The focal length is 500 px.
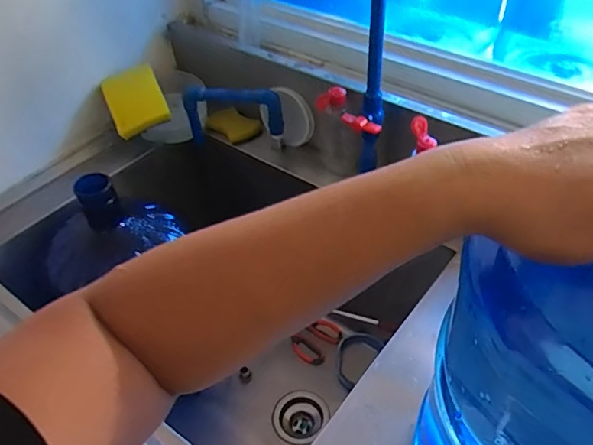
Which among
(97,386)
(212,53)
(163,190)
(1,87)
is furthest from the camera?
(212,53)

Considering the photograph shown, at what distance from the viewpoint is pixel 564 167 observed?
0.21 meters

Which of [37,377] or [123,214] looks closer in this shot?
[37,377]

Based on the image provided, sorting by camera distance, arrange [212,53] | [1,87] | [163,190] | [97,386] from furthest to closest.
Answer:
[212,53] > [163,190] > [1,87] > [97,386]

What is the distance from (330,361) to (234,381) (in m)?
0.21

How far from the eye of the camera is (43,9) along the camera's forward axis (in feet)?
2.42

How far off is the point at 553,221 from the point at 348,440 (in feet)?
1.38

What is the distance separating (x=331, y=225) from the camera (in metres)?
0.24

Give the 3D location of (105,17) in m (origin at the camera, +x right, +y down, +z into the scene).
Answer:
(-0.340, -0.363, 0.945)

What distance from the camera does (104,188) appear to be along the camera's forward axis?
0.73 meters

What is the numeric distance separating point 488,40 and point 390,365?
0.67 metres

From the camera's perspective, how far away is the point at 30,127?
0.91 metres

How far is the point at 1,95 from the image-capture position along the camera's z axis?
2.568 feet

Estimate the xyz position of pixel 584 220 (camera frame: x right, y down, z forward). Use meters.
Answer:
(0.128, 0.000, 0.215)

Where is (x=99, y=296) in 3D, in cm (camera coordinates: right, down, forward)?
(-10.4, 4.0, 26.7)

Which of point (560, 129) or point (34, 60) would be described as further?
point (34, 60)

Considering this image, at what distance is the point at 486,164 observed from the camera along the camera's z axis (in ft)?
0.72

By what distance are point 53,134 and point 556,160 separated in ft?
3.24

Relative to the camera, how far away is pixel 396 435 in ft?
1.81

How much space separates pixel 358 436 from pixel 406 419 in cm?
6.2

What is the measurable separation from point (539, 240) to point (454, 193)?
0.148ft

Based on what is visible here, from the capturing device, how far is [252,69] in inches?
42.98

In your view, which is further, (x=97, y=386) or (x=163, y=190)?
(x=163, y=190)
